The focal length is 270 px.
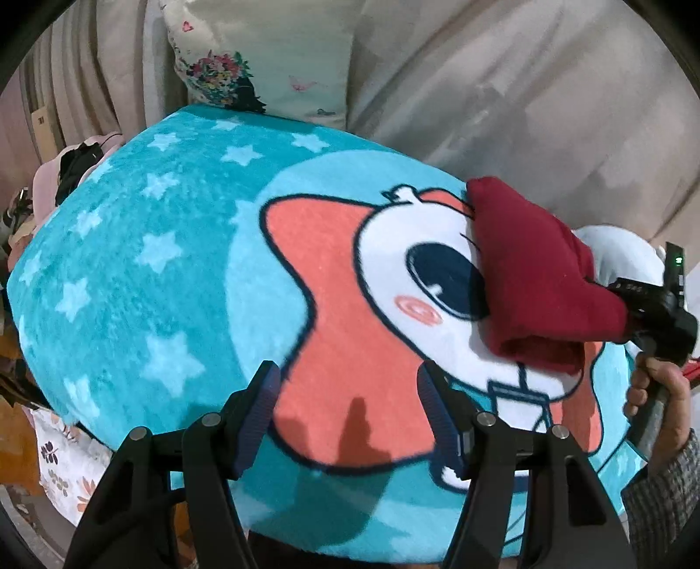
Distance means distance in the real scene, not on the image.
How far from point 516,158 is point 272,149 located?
1.303ft

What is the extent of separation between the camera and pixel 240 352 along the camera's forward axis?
0.19 m

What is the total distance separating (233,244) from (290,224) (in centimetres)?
6.1

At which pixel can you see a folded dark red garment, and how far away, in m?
[532, 272], 0.212 m

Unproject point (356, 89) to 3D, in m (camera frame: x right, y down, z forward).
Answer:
(0.013, -0.343, 0.358)

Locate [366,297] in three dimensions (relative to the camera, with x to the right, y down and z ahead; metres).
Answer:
(0.016, 0.003, 0.239)

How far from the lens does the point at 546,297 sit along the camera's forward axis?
19.5cm

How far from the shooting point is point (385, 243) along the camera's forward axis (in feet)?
0.91

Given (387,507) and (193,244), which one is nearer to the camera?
(387,507)

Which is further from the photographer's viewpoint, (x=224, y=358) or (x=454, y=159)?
(x=454, y=159)

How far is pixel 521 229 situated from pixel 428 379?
0.786 feet

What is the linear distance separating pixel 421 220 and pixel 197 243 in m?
0.25

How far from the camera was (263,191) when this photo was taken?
0.907 ft

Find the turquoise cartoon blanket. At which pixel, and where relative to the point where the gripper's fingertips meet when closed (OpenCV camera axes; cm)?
(175, 280), offset (-15.3, -4.6, 7.2)

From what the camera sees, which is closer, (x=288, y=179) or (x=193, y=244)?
(x=193, y=244)

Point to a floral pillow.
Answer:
[267,66]

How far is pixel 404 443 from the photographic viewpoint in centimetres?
18.1

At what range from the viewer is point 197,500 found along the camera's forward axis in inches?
1.54

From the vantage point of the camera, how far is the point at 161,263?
0.677 ft

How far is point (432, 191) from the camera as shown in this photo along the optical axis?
35.0cm
